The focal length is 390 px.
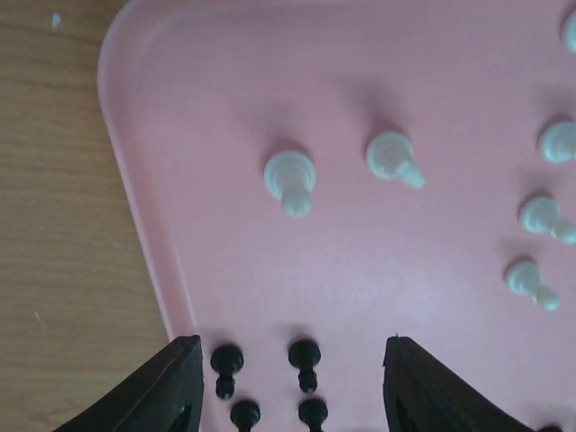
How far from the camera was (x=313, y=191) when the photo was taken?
6.06 inches

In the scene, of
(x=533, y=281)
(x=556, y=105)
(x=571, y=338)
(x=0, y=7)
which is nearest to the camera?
(x=0, y=7)

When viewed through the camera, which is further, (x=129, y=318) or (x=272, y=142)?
(x=129, y=318)

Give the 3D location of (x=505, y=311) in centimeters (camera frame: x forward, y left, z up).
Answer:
(18.5, -10.7, -4.7)

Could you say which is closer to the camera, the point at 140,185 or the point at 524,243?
the point at 140,185

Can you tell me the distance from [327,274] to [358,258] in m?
0.01

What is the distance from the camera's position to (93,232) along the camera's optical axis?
0.16 meters

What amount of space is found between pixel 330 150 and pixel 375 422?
0.16m

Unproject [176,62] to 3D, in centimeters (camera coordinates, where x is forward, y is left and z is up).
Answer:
(13.2, 3.8, 5.3)

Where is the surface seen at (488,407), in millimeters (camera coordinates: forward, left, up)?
(58, -31, -30)

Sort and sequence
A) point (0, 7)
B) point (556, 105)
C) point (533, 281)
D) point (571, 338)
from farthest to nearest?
point (571, 338) → point (533, 281) → point (556, 105) → point (0, 7)

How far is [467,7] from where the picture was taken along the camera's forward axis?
0.429 ft

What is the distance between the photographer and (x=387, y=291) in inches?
6.91

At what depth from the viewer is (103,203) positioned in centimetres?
15.3

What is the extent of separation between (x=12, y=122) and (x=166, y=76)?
0.06 metres

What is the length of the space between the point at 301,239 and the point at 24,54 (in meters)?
0.12

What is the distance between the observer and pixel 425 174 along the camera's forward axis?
6.06 inches

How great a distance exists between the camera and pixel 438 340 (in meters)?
0.19

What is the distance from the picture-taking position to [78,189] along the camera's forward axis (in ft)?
0.49

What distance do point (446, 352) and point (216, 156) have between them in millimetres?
150

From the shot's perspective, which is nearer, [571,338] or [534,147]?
[534,147]

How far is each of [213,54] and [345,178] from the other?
66 mm

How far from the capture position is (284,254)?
0.540 feet
